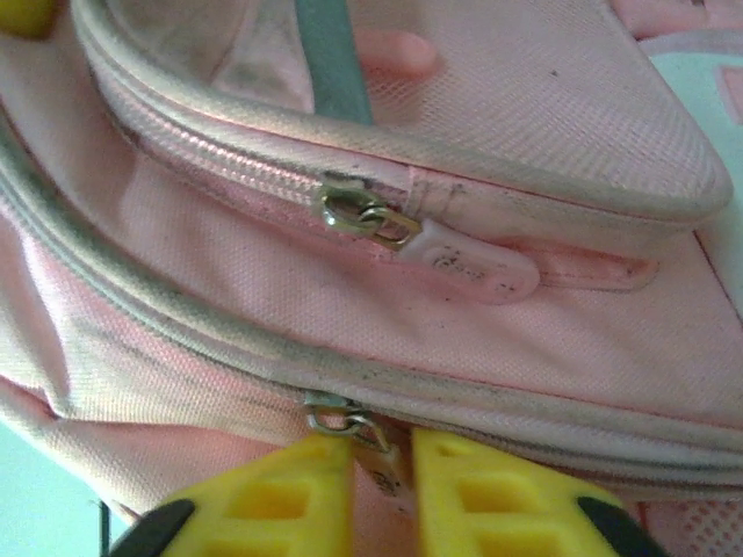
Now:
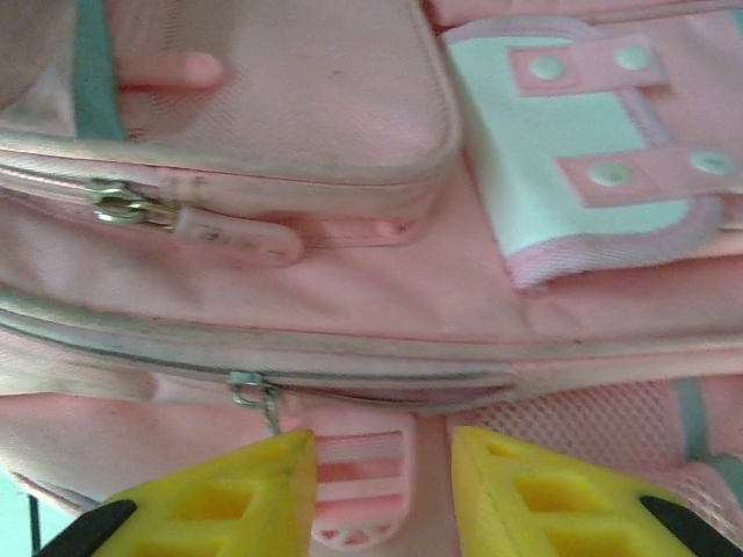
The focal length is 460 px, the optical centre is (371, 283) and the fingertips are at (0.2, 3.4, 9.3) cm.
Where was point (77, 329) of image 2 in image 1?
[279, 365]
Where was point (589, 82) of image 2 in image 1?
out of view
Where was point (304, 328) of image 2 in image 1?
[542, 389]
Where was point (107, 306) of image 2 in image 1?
[313, 337]
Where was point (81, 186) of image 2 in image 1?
[309, 179]
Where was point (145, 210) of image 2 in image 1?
[382, 219]
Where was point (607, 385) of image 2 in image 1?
out of view
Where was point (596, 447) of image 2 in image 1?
out of view
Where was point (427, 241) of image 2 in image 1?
[654, 291]
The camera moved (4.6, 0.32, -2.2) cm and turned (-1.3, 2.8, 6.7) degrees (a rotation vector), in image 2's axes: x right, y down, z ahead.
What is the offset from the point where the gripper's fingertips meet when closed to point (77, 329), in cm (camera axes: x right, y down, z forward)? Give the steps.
Same point in image 1: (279, 365)
Lens distortion: small
Corrected for the turn = (279, 365) rotated by (1.3, -2.8, -6.7) degrees = (266, 367)
Disparity in x = 266 - 77 = 189 px
Pixels from centre = 266 - 371 = -105 px
Depth = (focal length * move right - pixels from centre * move ahead) / disparity = (460 * 4.6 - (-105) * (-2.2)) / 189 = (2116 - 231) / 189 = 1885 / 189 = 10.0 cm
Right of the camera = (x - centre x) * depth / focal length = (77 - 371) * 10.0 / 460 = -6.4 cm
Down from the camera = (y - centre y) * depth / focal length = (329 - 283) * 10.0 / 460 = 1.0 cm
From the fingertips = (right, down, depth) - fingertips = (-6.4, 1.0, 10.0) - (0.2, 3.4, 9.3) = (-6.6, -2.4, 0.7) cm
Between the fingers? no
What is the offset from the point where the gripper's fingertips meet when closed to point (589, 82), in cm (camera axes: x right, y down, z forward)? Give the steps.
Same point in image 1: out of view, so can't triangulate
Depth by eye ~ 16.8 cm
Right of the camera ~ 8.1 cm
Down from the camera ~ -7.4 cm
From the fingertips = (right, down, depth) - fingertips = (8.1, -7.4, 16.8) - (0.2, 3.4, 9.3) = (7.9, -10.8, 7.5) cm
Between the fingers? no
